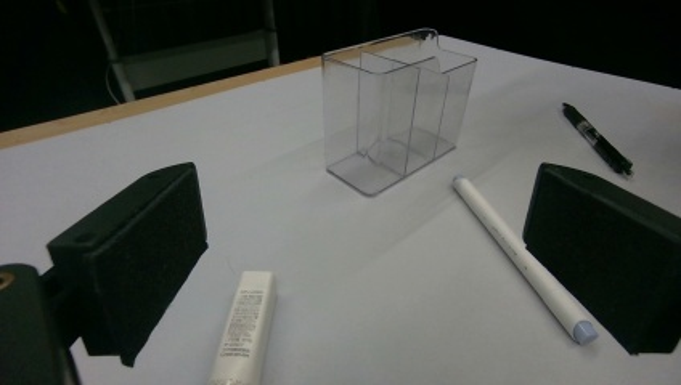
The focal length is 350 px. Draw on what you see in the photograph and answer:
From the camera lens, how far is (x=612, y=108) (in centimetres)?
41.8

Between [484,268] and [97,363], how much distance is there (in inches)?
8.95

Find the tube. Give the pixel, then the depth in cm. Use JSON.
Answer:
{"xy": [244, 326], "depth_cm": 17.3}

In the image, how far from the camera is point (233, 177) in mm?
312

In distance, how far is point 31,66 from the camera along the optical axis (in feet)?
4.511

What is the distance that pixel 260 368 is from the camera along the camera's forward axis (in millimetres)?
164

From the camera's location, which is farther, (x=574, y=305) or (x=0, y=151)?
(x=0, y=151)

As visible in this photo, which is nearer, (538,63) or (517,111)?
(517,111)

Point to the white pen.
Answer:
(521, 257)

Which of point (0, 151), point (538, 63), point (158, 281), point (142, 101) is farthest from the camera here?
point (538, 63)

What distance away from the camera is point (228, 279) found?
0.221m

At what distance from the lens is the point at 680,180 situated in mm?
300

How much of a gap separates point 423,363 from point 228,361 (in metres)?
0.096

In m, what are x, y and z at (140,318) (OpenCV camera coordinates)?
(-0.038, 0.024, 0.067)

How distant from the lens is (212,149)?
351mm

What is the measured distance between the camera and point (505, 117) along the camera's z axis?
40.2 cm

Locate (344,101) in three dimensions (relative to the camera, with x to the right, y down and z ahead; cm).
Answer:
(0.3, -6.7, 25.7)

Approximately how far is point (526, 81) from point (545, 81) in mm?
27

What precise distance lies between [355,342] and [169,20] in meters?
2.086
